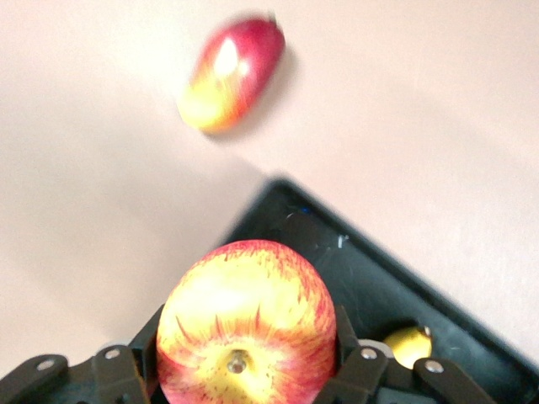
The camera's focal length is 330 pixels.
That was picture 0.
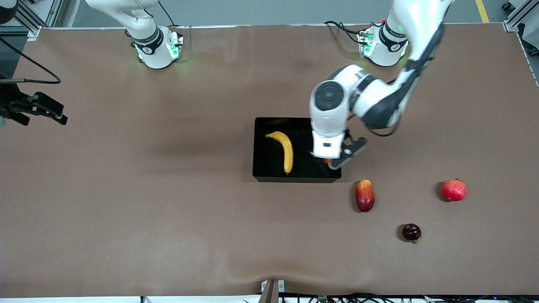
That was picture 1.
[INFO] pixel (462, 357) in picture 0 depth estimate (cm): 31.0
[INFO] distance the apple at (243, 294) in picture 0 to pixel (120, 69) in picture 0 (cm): 34.0
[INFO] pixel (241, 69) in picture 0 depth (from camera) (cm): 27.9
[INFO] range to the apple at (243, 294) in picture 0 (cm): 11.0
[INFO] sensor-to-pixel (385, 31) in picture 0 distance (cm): 31.4
